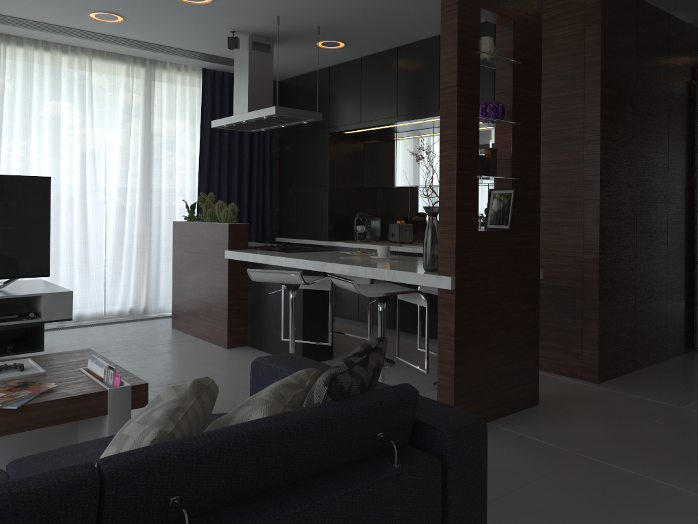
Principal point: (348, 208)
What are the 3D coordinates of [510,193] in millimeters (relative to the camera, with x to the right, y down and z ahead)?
(853, -78, 3186)

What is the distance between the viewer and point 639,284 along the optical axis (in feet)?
13.6

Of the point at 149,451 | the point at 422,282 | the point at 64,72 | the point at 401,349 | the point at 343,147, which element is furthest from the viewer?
the point at 343,147

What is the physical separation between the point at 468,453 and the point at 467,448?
15 mm

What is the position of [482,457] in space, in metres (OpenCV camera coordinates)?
(0.37, 0.69, 1.66)

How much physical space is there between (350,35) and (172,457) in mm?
4398

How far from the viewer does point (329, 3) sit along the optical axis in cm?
429

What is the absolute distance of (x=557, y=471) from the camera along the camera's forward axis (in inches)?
98.5

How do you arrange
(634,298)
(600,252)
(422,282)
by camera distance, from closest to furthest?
(422,282) → (600,252) → (634,298)

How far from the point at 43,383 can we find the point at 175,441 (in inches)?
61.4

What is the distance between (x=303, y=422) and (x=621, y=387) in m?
3.03

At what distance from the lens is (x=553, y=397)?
11.5 ft

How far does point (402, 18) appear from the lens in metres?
4.61

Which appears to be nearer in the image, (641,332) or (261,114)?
(641,332)

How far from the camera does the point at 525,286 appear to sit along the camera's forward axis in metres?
3.28

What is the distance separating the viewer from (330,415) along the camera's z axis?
1407 mm

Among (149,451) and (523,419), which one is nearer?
(149,451)

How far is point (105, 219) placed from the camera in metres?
5.75

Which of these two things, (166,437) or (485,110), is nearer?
(166,437)

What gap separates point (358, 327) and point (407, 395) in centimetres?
404

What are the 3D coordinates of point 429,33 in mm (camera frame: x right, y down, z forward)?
(666, -1450, 5010)

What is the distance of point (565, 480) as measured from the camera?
2413 mm

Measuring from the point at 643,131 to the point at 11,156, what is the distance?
16.7ft
